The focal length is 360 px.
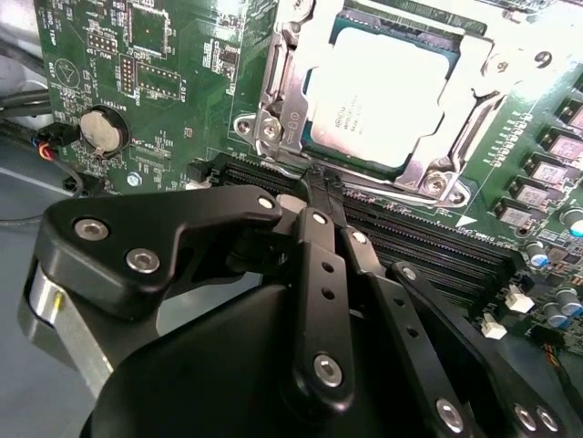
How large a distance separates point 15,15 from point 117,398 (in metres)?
0.197

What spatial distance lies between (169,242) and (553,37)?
12.9cm

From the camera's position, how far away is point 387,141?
0.136 meters

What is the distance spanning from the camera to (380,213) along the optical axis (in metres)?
0.160

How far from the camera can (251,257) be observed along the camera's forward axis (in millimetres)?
109

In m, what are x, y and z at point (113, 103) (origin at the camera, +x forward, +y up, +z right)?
(0.164, 0.052, -0.081)

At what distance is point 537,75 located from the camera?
11.9cm

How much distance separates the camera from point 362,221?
165 millimetres

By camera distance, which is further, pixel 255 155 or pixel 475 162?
pixel 255 155

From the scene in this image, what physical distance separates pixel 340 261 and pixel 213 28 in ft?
0.328

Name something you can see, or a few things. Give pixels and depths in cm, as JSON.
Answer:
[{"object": "green motherboard", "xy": [183, 64], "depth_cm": 14.6}, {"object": "cpu cover", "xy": [483, 77], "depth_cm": 11.9}]

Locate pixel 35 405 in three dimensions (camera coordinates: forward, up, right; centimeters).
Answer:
(11.3, -6.0, -8.1)

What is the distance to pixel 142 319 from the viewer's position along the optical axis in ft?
0.228

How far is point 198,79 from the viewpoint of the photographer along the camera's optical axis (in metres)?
0.148

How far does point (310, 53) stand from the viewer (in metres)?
0.126

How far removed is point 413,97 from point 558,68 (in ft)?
0.152

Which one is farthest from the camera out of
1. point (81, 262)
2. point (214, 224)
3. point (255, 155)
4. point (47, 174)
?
point (47, 174)

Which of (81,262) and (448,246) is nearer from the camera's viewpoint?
(81,262)
